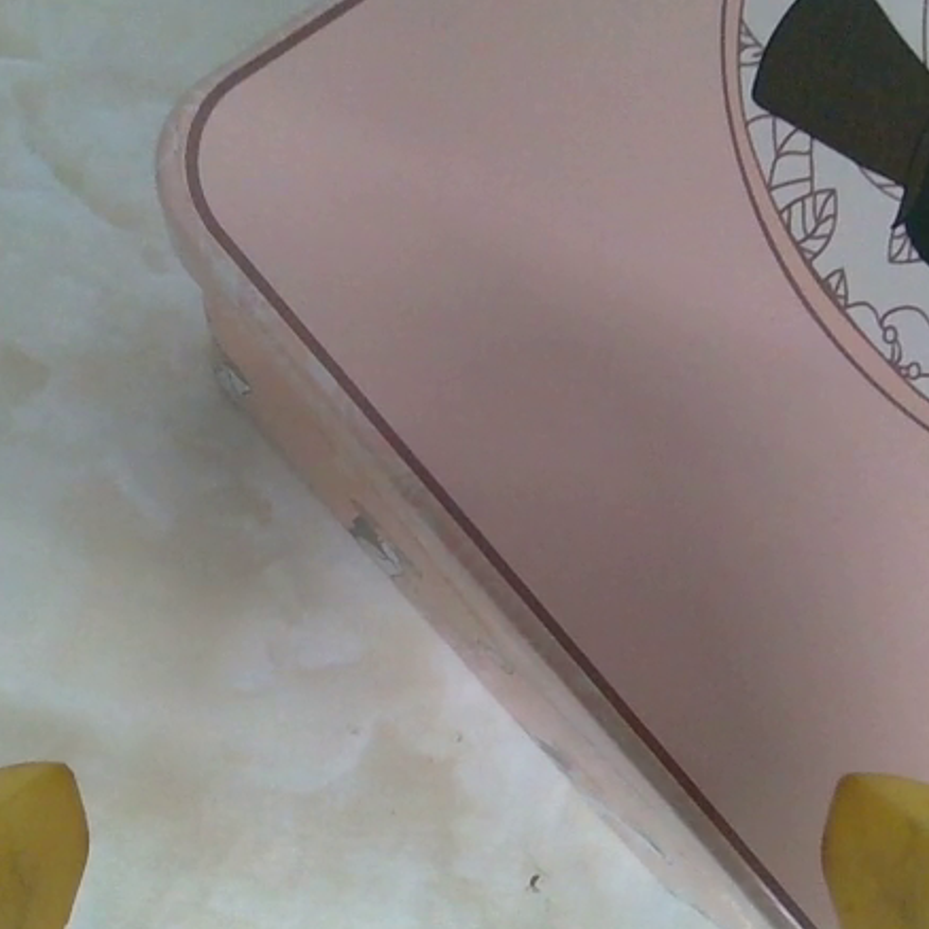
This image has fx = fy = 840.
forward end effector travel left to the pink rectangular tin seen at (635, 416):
34 millimetres.
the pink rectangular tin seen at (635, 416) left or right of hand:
Right.
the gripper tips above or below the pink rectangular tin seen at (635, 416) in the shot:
Below.
